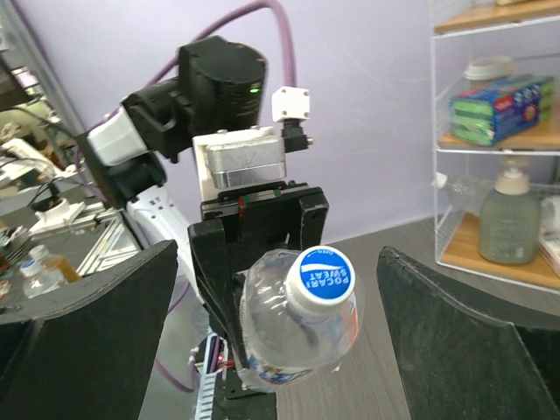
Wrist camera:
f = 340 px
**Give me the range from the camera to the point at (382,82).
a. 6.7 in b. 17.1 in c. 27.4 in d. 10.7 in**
c

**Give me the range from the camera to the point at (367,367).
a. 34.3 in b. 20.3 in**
b

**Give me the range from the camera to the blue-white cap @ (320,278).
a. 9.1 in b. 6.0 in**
b

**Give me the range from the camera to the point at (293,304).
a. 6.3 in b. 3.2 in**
a

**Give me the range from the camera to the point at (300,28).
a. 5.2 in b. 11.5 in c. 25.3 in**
c

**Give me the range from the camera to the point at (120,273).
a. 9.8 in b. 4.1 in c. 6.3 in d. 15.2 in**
b

